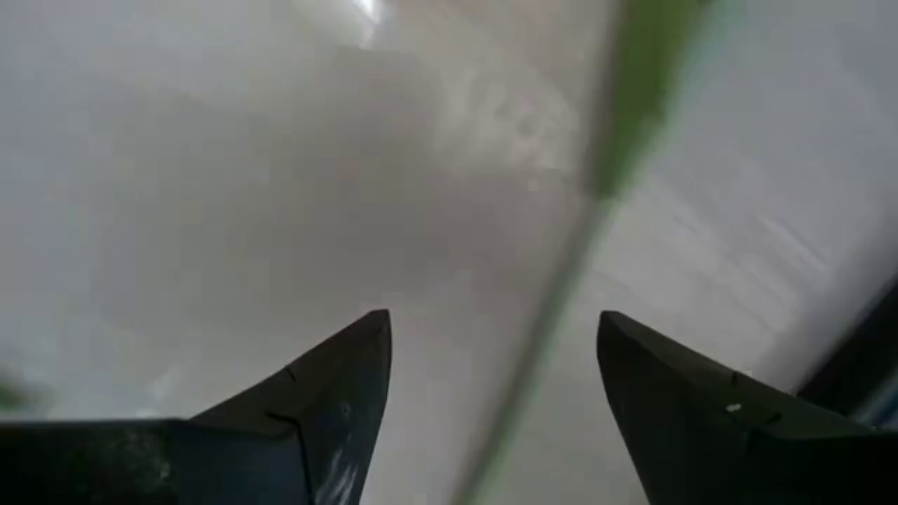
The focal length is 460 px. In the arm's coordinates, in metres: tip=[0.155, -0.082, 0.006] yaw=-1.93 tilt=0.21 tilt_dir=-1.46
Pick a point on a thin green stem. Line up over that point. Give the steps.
Thin green stem: pixel (542, 333)
Spot straight below the gripper: (483, 308)
Gap right in the image ≈ 0.017 m
Gap up in the image ≈ -0.009 m
Image right, in the arm's axes = (cos(yaw), sin(yaw)) = (cos(-1.93), sin(-1.93)) = (-0.352, -0.936)
Image up, in the arm's axes = (-sin(yaw), cos(yaw)) = (0.936, -0.352)
Move = gap right × image right + gap up × image up = 0.017 × (-0.352, -0.936) + (-0.009) × (0.936, -0.352) = (-0.014, -0.013) m
Goal = tip + move = (0.155, -0.082) + (-0.014, -0.013) = (0.141, -0.095) m
Length of the move = √((-0.014)² + (-0.013)²) = 0.019 m
Lined up before moving (within 0.02 m)? 0.019 < 0.02, so yes
